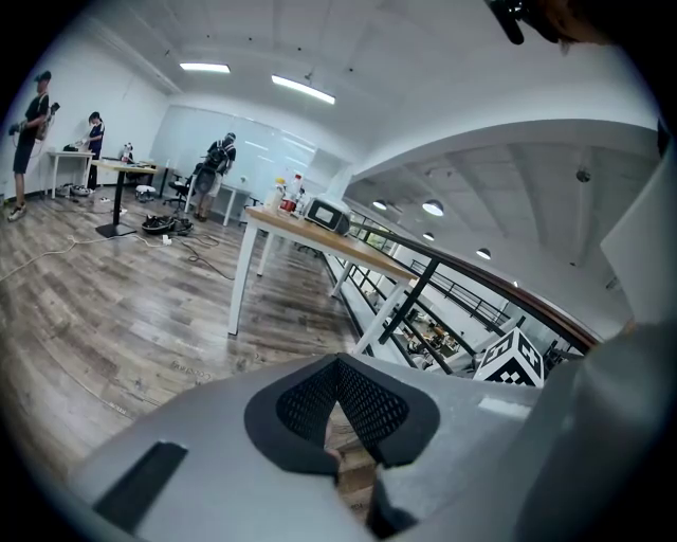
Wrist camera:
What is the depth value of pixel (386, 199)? approximately 654 centimetres
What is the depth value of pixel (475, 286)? approximately 517 centimetres
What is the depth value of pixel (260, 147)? approximately 296 centimetres
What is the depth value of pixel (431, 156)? approximately 158 centimetres
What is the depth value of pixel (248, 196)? approximately 320 centimetres
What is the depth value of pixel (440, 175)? approximately 365 centimetres
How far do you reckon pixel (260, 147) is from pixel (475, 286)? approximately 830 centimetres
